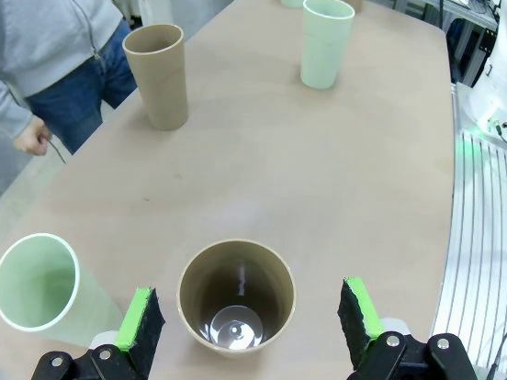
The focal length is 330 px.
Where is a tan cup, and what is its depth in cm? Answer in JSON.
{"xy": [158, 61], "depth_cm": 42.3}
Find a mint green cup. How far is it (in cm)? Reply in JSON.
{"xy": [328, 20], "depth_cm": 45.5}
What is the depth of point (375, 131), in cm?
52.6
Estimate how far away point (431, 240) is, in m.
0.408
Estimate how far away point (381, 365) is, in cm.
7.6
